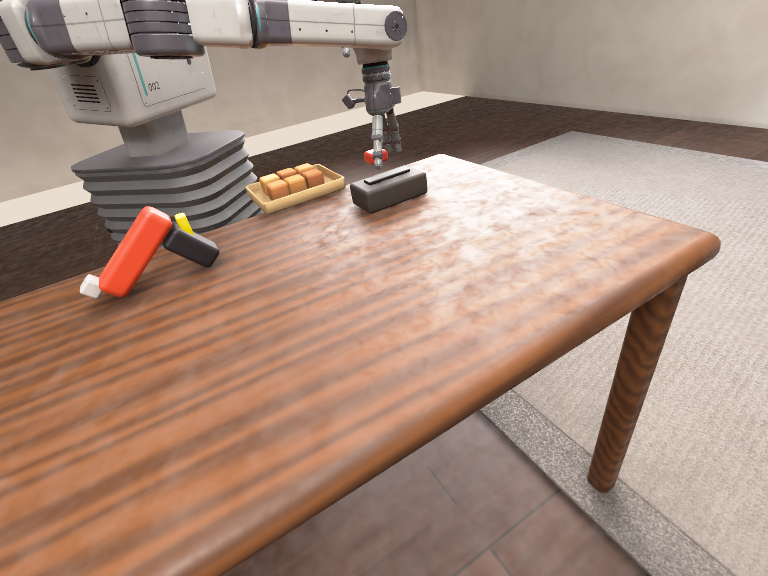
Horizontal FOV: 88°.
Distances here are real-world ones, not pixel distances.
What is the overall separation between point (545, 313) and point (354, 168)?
10.987ft

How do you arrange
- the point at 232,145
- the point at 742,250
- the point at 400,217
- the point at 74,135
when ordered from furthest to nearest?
1. the point at 74,135
2. the point at 742,250
3. the point at 232,145
4. the point at 400,217

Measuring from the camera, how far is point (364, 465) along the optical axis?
1.329 feet

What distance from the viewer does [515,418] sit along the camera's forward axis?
50.11 inches

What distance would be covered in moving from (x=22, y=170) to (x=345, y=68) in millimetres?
4090

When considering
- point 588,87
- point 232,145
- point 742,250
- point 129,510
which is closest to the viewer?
point 129,510

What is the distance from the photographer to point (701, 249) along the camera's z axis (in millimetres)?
618

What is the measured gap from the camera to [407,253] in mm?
721

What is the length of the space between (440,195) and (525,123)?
372.7 cm

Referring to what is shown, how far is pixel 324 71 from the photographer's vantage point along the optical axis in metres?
5.542

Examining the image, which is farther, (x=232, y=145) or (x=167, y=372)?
(x=232, y=145)

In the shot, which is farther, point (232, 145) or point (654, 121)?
point (654, 121)

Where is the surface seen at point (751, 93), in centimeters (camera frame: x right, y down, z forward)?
(279.6, -148.0, 303.8)

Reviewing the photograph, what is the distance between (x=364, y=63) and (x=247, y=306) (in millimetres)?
535

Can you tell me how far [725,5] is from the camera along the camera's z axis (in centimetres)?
297.0

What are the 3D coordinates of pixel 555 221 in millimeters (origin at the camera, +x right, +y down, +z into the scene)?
(318, -123, 741)

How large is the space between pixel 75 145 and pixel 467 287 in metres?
5.583

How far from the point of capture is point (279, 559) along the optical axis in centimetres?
104.7

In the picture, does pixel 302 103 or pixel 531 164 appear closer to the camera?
pixel 531 164

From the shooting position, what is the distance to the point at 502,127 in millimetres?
4076

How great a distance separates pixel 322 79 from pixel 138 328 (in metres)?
5.778

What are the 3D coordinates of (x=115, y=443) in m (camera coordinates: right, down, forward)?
(-0.309, 0.179, 0.459)

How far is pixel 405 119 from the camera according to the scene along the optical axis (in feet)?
16.315
